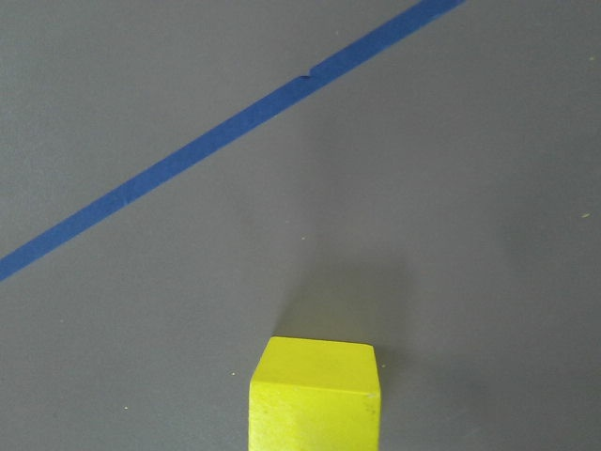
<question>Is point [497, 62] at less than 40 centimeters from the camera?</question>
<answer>yep</answer>
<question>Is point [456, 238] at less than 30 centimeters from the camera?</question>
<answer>yep</answer>
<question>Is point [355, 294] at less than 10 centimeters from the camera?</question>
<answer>nope</answer>
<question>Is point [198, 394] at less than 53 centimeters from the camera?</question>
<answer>yep</answer>
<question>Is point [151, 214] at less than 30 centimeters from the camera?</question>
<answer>yep</answer>
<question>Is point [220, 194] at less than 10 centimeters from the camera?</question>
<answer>nope</answer>
